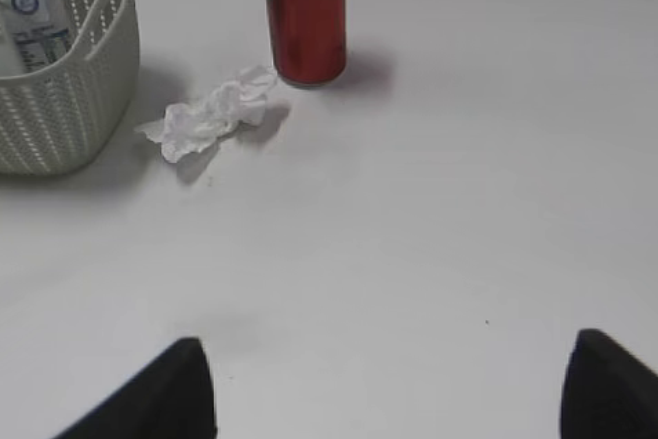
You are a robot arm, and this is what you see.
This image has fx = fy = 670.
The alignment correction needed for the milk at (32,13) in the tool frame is 0.22 m left and 0.03 m up.
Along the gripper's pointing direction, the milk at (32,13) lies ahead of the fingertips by 0.35 m.
